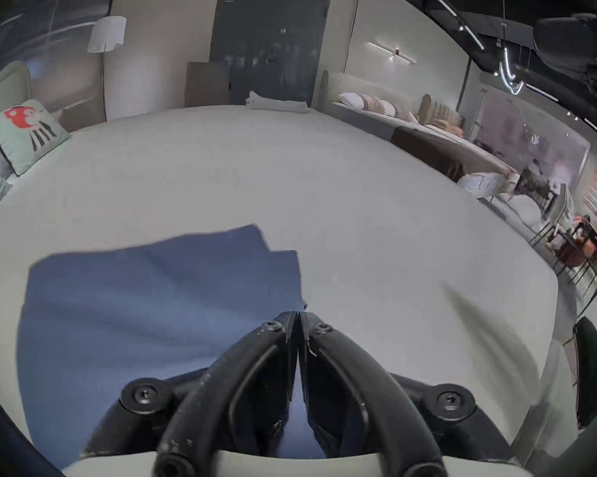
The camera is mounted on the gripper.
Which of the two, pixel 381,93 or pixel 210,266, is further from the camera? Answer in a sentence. The more distant is pixel 381,93.
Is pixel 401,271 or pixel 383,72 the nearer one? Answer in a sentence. Pixel 401,271 is closer.
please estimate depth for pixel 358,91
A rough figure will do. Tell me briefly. Looks like 2.4 meters.
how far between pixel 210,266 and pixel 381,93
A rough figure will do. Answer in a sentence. It comes to 3.6 meters.
